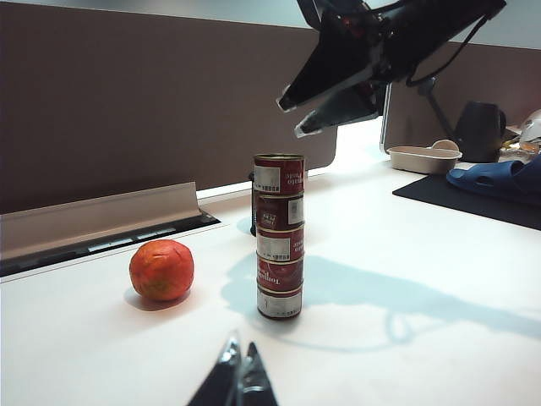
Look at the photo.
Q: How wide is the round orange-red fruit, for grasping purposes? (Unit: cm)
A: 7.0 cm.
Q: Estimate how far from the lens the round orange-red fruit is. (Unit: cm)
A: 42.8 cm.
